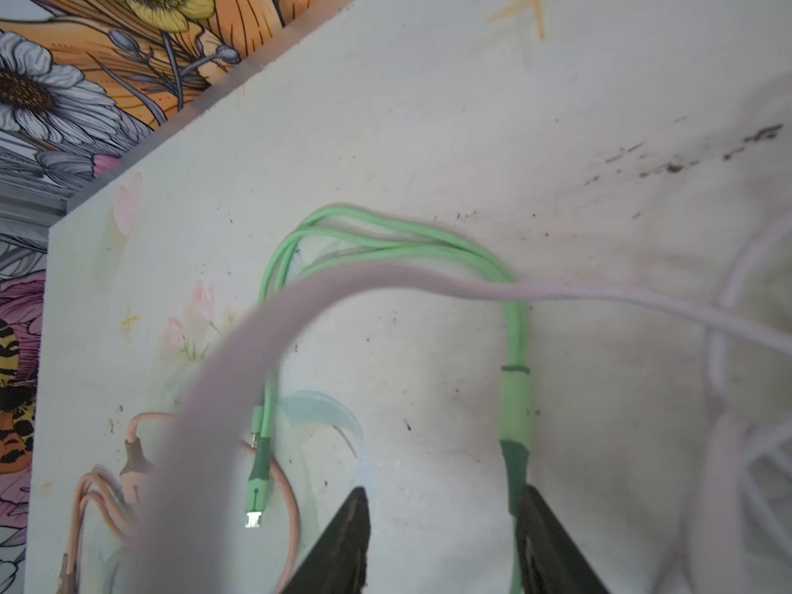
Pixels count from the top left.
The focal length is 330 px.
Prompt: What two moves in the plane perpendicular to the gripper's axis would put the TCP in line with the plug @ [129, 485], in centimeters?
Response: 17.3 centimeters left / 7.5 centimeters down

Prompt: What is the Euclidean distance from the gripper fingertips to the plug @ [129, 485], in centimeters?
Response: roughly 19.9 centimeters

